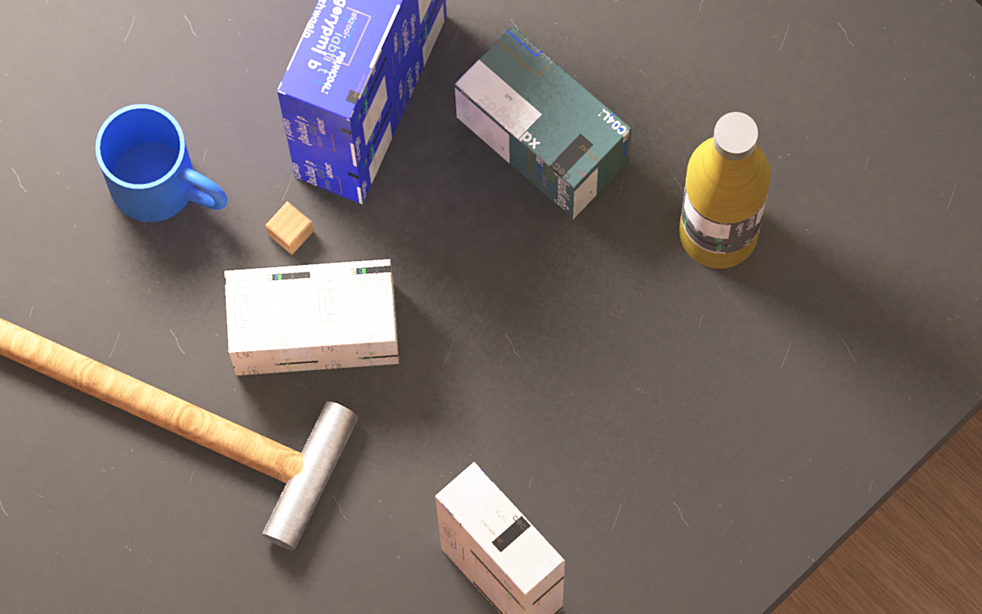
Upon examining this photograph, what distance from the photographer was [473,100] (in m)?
2.618

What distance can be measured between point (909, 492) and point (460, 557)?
1088mm

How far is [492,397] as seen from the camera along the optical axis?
8.646 feet

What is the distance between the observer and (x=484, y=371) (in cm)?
264.1

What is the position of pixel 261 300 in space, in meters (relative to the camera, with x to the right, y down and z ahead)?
(-0.168, -0.005, 2.591)

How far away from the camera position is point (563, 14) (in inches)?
107.01

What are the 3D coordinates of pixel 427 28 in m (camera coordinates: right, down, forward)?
(-0.048, -0.209, 2.656)

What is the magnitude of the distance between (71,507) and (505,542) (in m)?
0.373

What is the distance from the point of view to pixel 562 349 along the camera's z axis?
8.678ft

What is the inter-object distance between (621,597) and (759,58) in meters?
0.433

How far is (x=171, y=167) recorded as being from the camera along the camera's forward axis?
2683 millimetres

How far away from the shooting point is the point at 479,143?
105.92 inches

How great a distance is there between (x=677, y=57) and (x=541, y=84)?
0.139 meters

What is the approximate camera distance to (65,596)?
2.598 m
